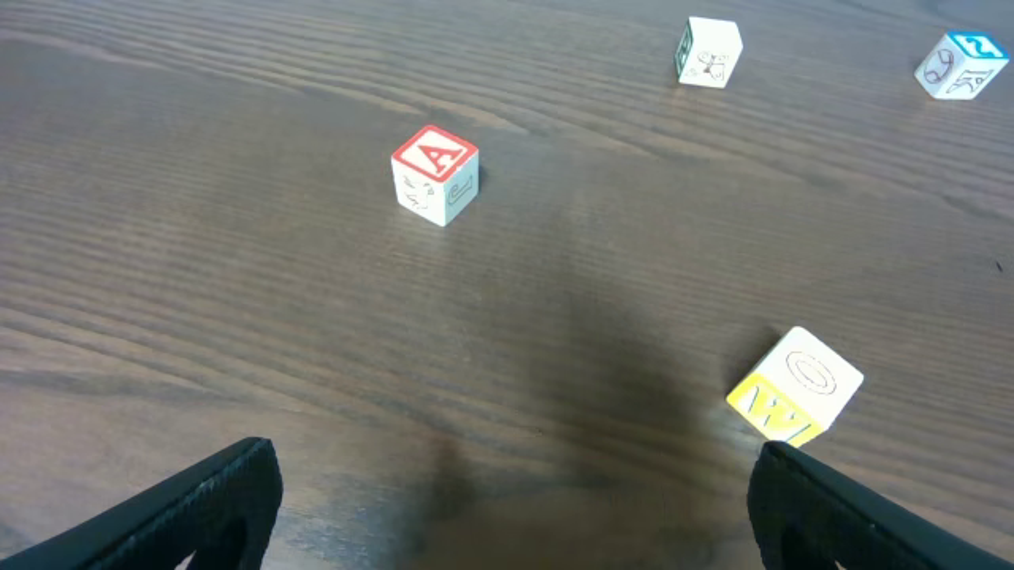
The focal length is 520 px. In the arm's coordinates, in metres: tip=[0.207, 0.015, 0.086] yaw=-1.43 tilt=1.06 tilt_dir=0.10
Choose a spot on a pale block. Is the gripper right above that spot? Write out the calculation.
Pale block: pixel (967, 60)
Spot straight below the gripper: (485, 545)
Gap right in the picture ≈ 0.289 m
Gap up in the picture ≈ 0.274 m
Picture right, in the arm's axes = (cos(yaw), sin(yaw)) = (cos(-1.43), sin(-1.43)) = (0.140, -0.990)
Picture up, in the arm's axes = (-sin(yaw), cos(yaw)) = (0.990, 0.140)
Move = gap right × picture right + gap up × picture up = 0.289 × (0.140, -0.990) + 0.274 × (0.990, 0.140) = (0.312, -0.248) m
Target = tip + move = (0.207, 0.015) + (0.312, -0.248) = (0.519, -0.233) m
Distance to move = √(0.312² + (-0.248)²) = 0.399 m
Lined up (within 0.02 m)? 0.399 ≥ 0.02, so no
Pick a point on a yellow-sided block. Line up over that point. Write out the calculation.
Yellow-sided block: pixel (758, 401)
Spot straight below the gripper: (485, 545)
Gap right in the picture ≈ 0.101 m
Gap up in the picture ≈ 0.049 m
Picture right, in the arm's axes = (cos(yaw), sin(yaw)) = (cos(-1.43), sin(-1.43)) = (0.140, -0.990)
Picture up, in the arm's axes = (-sin(yaw), cos(yaw)) = (0.990, 0.140)
Move = gap right × picture right + gap up × picture up = 0.101 × (0.140, -0.990) + 0.049 × (0.990, 0.140) = (0.063, -0.093) m
Target = tip + move = (0.207, 0.015) + (0.063, -0.093) = (0.270, -0.078) m
Distance to move = √(0.063² + (-0.093)²) = 0.112 m
Lined up to begin with (within 0.02 m)? 0.112 ≥ 0.02, so no
